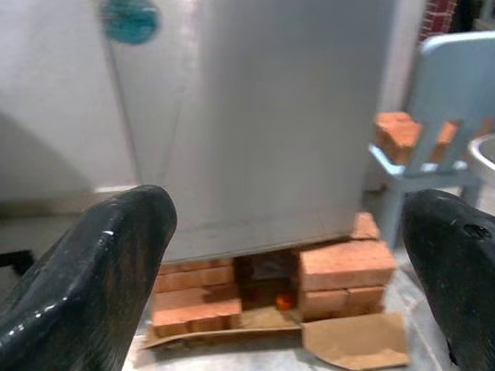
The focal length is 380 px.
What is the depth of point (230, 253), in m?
0.831
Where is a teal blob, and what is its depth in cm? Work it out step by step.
Position in the image: (131, 18)
Edge pixels: (102, 18), (159, 18)
Apparent size = 159 - 102 = 57 px
True size: about 7.6 cm
Distance from the camera = focal length * true size / apparent size = 380 * 7.6 / 57 = 50.7 cm
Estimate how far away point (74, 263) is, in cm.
6.2
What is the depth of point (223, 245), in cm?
81.2
